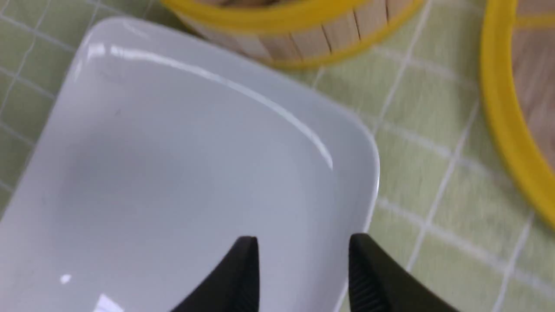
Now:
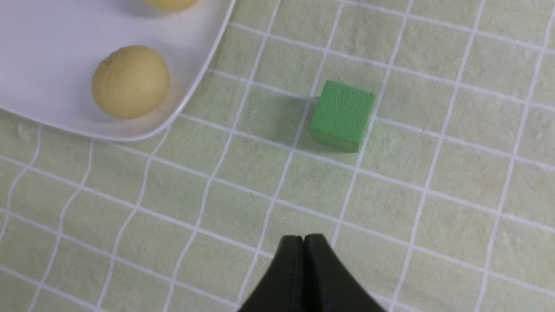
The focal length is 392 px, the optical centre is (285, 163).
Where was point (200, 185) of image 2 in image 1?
out of view
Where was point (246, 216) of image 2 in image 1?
out of view
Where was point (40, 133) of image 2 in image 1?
out of view
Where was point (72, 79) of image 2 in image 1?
out of view
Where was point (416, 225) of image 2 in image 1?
out of view
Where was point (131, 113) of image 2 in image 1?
out of view
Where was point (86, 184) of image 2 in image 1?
out of view
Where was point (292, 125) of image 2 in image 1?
out of view
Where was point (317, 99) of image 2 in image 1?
out of view
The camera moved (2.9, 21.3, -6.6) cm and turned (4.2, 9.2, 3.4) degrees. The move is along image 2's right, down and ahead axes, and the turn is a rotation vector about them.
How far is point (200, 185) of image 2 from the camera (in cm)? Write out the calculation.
Same point in image 1: out of view, so can't triangulate
Depth by eye ~ 29.0 cm
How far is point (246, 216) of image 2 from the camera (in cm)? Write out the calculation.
Same point in image 1: out of view, so can't triangulate
Depth by eye ~ 28.1 cm
